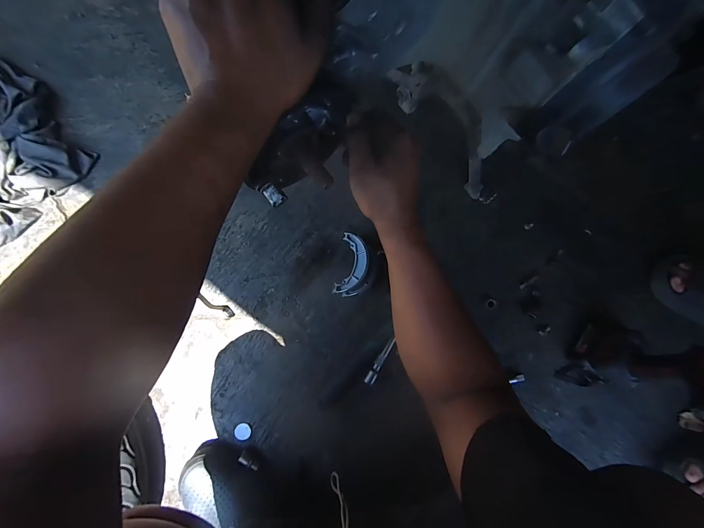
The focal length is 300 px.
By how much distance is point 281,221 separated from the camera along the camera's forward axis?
60.2cm

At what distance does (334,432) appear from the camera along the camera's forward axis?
1.821 ft

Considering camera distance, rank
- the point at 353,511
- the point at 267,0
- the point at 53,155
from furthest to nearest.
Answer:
the point at 53,155
the point at 353,511
the point at 267,0

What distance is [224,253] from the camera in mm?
587

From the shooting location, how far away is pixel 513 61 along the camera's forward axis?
1.174ft

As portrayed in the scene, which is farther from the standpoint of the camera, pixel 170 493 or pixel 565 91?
pixel 170 493

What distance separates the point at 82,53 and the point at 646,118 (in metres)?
1.207

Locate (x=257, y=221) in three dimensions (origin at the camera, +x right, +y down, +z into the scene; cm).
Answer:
(-19.1, -8.5, 60.2)

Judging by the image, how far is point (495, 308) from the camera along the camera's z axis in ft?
2.009

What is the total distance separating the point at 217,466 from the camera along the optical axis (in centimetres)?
51.0

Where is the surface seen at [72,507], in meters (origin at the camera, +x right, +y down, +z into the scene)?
(-0.123, 0.107, 0.131)

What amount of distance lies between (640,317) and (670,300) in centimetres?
7.9

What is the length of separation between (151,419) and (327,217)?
1.576ft

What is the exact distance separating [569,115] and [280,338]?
553 millimetres

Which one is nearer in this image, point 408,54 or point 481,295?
point 408,54

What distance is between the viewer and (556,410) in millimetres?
612

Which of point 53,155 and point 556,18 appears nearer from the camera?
point 556,18

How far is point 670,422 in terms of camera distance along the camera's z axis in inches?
23.22

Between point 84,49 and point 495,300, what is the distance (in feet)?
3.239

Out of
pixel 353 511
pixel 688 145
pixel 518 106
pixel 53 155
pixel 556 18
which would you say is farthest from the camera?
pixel 688 145

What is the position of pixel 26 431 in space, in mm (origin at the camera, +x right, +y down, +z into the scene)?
(-137, 71, 126)

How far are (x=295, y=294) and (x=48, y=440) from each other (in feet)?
1.534

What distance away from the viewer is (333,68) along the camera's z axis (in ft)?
0.909
